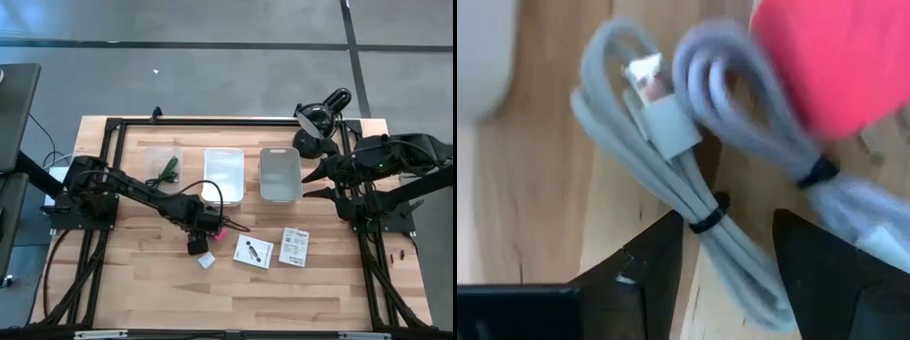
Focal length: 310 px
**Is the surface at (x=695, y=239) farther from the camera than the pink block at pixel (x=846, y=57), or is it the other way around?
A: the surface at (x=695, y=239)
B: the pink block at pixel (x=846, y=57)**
A: the surface at (x=695, y=239)

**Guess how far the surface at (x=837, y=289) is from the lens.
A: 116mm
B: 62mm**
B: 62mm

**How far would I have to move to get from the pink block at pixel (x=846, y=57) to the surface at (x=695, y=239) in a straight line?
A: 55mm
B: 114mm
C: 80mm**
C: 80mm

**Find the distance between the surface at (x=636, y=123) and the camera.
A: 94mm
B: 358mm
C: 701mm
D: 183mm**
A: 94mm

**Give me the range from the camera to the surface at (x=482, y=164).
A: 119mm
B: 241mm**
A: 119mm

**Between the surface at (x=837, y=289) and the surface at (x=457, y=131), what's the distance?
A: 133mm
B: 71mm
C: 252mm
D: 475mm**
A: 133mm

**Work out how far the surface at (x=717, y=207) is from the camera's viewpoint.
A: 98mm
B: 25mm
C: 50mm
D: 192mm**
A: 98mm

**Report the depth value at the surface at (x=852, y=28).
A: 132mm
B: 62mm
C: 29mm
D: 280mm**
B: 62mm

